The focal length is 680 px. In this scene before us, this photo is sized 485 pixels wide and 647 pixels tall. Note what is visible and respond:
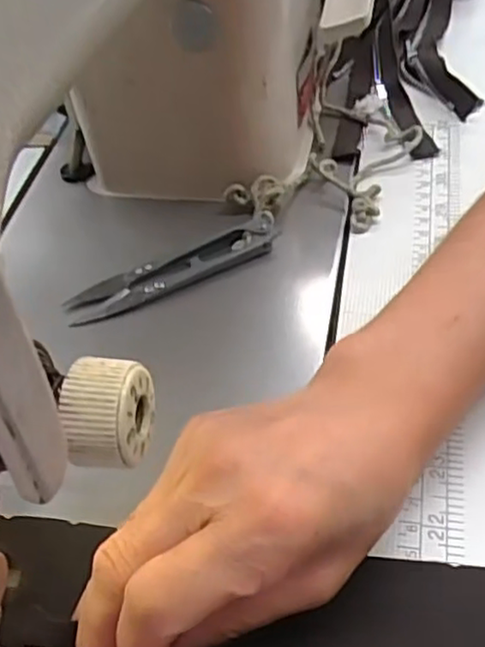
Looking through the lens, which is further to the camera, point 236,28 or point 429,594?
point 236,28

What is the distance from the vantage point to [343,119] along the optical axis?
0.410 meters

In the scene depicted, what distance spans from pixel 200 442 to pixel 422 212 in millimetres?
212

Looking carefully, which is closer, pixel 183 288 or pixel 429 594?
pixel 429 594

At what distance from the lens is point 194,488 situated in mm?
178

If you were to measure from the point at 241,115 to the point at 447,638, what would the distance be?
0.254 meters

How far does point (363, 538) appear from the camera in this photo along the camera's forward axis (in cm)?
19.5

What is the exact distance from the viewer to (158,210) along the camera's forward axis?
1.201ft

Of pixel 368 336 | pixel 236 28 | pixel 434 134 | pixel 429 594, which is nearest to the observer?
pixel 429 594

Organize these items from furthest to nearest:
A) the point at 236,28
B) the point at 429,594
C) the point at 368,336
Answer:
the point at 236,28
the point at 368,336
the point at 429,594

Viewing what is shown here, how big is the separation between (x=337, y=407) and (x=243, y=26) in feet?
0.601

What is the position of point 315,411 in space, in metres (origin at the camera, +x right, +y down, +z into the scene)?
(0.023, 0.028, 0.206)

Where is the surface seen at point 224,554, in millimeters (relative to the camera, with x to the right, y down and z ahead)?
(-5, 58, 164)

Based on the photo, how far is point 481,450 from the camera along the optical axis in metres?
0.252

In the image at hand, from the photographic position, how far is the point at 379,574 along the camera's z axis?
21.5 centimetres

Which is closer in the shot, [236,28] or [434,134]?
[236,28]

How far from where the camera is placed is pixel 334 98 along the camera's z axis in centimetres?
41.9

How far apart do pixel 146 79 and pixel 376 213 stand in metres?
0.127

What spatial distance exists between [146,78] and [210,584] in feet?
0.819

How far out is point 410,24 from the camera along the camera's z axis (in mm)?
473

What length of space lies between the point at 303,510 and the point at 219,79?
226 millimetres

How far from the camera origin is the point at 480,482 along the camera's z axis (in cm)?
24.3

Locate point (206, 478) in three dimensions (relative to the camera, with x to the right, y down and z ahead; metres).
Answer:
(-0.010, 0.042, 0.178)
